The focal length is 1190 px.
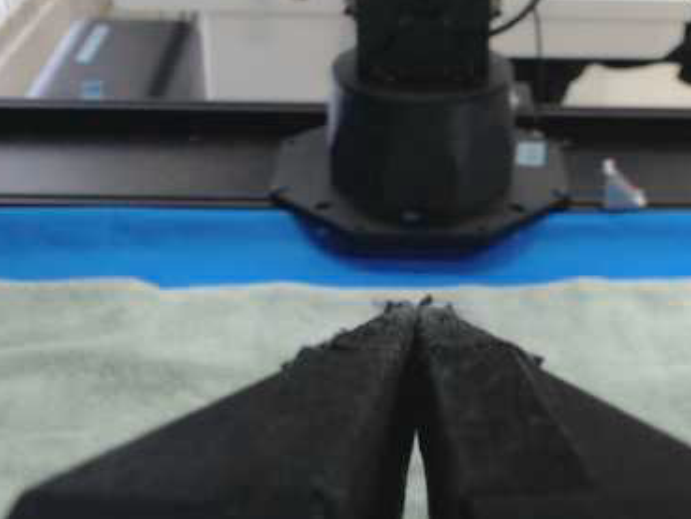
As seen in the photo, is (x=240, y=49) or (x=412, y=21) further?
(x=240, y=49)

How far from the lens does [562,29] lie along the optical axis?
4.349 ft

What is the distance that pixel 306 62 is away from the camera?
1440 mm

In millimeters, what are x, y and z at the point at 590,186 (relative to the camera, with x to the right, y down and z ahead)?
(158, -47, 764)

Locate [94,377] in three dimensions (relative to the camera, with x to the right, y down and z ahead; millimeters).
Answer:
(-27, 13, 130)

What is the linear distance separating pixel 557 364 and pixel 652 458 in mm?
514

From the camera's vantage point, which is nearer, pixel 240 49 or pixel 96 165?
pixel 96 165

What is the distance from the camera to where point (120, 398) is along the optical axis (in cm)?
13.8

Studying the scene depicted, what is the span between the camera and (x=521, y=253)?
67.9cm

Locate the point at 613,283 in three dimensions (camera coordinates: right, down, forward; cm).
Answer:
(14.6, 1.3, 64.3)

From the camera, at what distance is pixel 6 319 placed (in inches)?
24.37

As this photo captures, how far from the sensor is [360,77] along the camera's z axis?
0.70 metres

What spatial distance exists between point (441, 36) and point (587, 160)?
0.565ft

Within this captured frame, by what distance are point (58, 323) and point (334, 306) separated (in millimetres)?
141

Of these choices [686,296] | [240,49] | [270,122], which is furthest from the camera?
[240,49]

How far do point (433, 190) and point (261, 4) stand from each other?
771 millimetres

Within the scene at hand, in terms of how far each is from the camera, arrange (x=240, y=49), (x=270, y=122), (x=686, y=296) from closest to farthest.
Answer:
(x=686, y=296)
(x=270, y=122)
(x=240, y=49)

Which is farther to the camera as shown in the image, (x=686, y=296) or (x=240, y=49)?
(x=240, y=49)

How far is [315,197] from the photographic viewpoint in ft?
2.37

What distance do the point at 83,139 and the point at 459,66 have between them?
288mm

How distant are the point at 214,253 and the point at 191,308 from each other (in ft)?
0.21

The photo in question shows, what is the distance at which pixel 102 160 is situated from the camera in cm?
80.2

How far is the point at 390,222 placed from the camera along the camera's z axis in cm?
69.5
